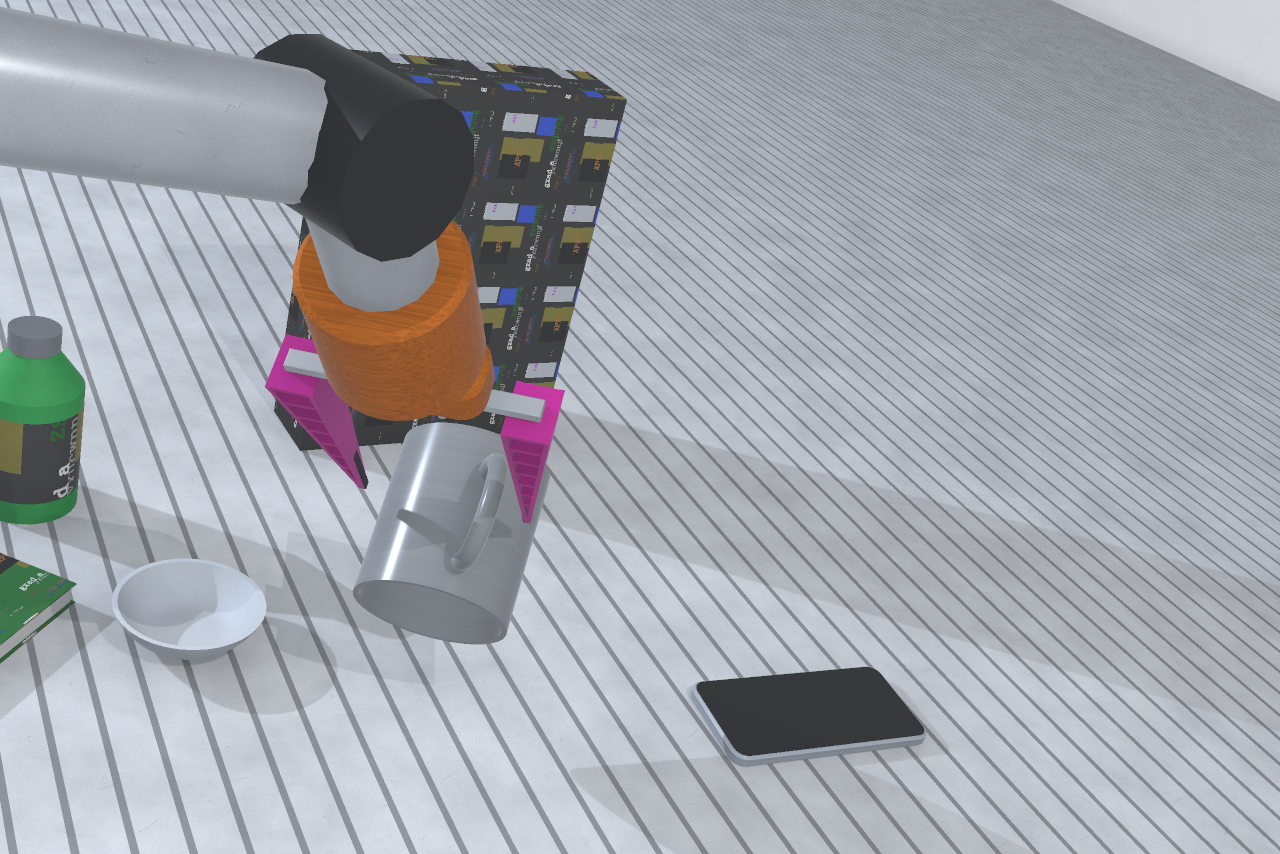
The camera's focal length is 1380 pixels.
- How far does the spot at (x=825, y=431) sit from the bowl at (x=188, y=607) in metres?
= 0.6
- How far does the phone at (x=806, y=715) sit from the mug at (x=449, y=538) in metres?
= 0.3
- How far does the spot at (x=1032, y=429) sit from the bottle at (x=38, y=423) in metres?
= 0.9
